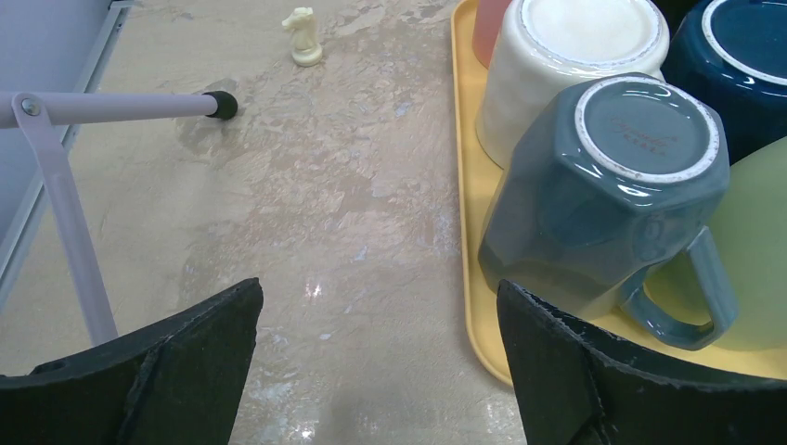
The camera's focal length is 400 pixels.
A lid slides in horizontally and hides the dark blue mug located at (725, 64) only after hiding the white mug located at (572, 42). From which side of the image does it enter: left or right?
Left.
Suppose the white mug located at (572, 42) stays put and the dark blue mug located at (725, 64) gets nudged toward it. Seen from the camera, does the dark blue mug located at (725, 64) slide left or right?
Left.
